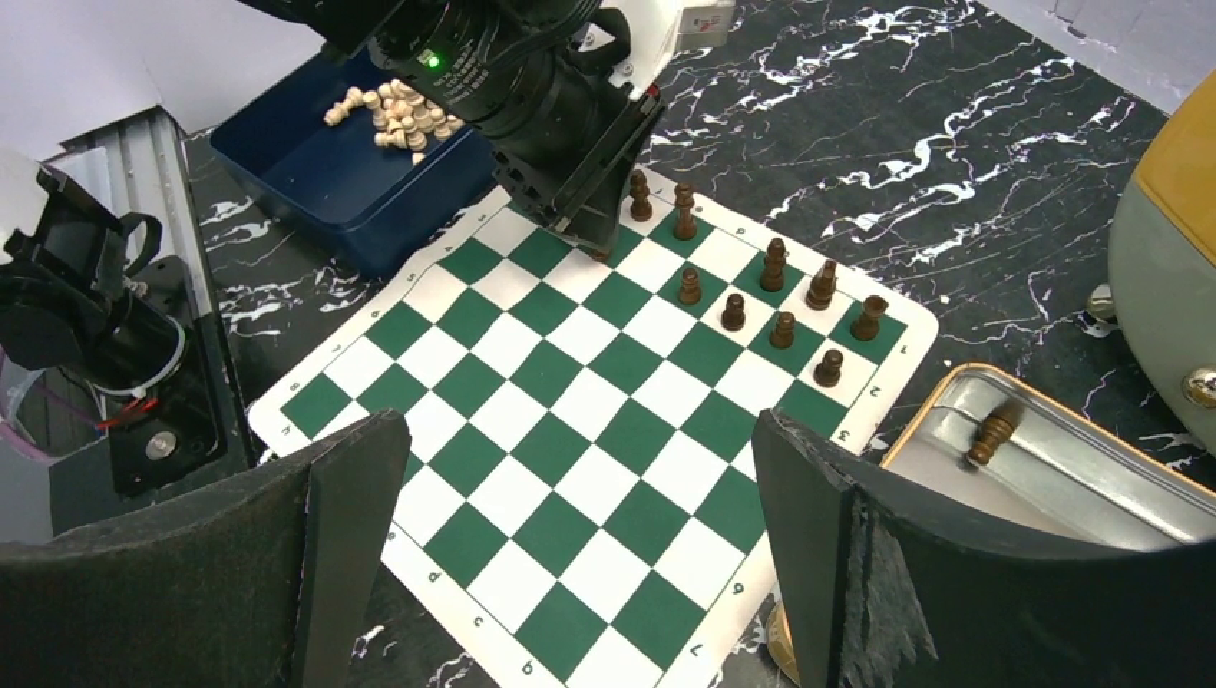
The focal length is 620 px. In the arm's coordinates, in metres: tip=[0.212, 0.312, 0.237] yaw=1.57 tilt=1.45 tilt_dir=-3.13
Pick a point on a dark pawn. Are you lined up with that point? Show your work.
Dark pawn: pixel (833, 359)
Spot straight below the gripper: (640, 604)
Gap right in the image ≈ 0.122 m
Gap up in the image ≈ 0.126 m
Image right, in the arm's axes = (cos(yaw), sin(yaw)) = (cos(1.57), sin(1.57)) = (0.001, 1.000)
Image up, in the arm's axes = (-sin(yaw), cos(yaw)) = (-1.000, 0.001)
Move = gap right × image right + gap up × image up = 0.122 × (0.001, 1.000) + 0.126 × (-1.000, 0.001) = (-0.126, 0.122) m
Goal = tip + move = (0.212, 0.312) + (-0.126, 0.122) = (0.086, 0.434) m
Length of the move = √((-0.126)² + 0.122²) = 0.175 m
Lined up (within 0.02 m)? 0.175 ≥ 0.02, so no
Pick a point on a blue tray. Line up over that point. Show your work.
Blue tray: pixel (347, 192)
Spot straight below the gripper: (640, 604)
Gap right in the image ≈ -0.230 m
Gap up in the image ≈ 0.329 m
Image right, in the arm's axes = (cos(yaw), sin(yaw)) = (cos(1.57), sin(1.57)) = (0.001, 1.000)
Image up, in the arm's axes = (-sin(yaw), cos(yaw)) = (-1.000, 0.001)
Move = gap right × image right + gap up × image up = -0.230 × (0.001, 1.000) + 0.329 × (-1.000, 0.001) = (-0.329, -0.230) m
Goal = tip + move = (0.212, 0.312) + (-0.329, -0.230) = (-0.117, 0.082) m
Length of the move = √((-0.329)² + (-0.230)²) = 0.401 m
Lined up before moving (within 0.02 m)? 0.401 ≥ 0.02, so no
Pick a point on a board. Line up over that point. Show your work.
Board: pixel (575, 548)
Spot straight below the gripper: (640, 604)
Gap right in the image ≈ -0.035 m
Gap up in the image ≈ 0.031 m
Image right, in the arm's axes = (cos(yaw), sin(yaw)) = (cos(1.57), sin(1.57)) = (0.001, 1.000)
Image up, in the arm's axes = (-sin(yaw), cos(yaw)) = (-1.000, 0.001)
Move = gap right × image right + gap up × image up = -0.035 × (0.001, 1.000) + 0.031 × (-1.000, 0.001) = (-0.031, -0.035) m
Goal = tip + move = (0.212, 0.312) + (-0.031, -0.035) = (0.181, 0.277) m
Length of the move = √((-0.031)² + (-0.035)²) = 0.047 m
Lined up before moving (within 0.02 m)? 0.047 ≥ 0.02, so no
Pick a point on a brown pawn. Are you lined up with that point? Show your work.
Brown pawn: pixel (863, 328)
Spot straight below the gripper: (640, 604)
Gap right in the image ≈ 0.149 m
Gap up in the image ≈ 0.156 m
Image right, in the arm's axes = (cos(yaw), sin(yaw)) = (cos(1.57), sin(1.57)) = (0.001, 1.000)
Image up, in the arm's axes = (-sin(yaw), cos(yaw)) = (-1.000, 0.001)
Move = gap right × image right + gap up × image up = 0.149 × (0.001, 1.000) + 0.156 × (-1.000, 0.001) = (-0.156, 0.149) m
Goal = tip + move = (0.212, 0.312) + (-0.156, 0.149) = (0.056, 0.461) m
Length of the move = √((-0.156)² + 0.149²) = 0.216 m
Lined up (within 0.02 m)? 0.216 ≥ 0.02, so no
